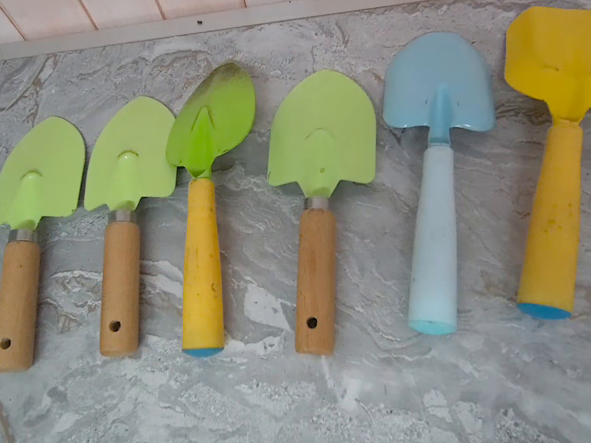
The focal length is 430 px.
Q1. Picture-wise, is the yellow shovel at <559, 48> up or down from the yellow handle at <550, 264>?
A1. Up

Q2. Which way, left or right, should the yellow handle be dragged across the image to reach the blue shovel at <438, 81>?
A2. Left

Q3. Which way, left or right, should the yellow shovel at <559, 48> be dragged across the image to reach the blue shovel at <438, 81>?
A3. Left

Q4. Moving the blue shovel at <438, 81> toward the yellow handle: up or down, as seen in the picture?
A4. Down

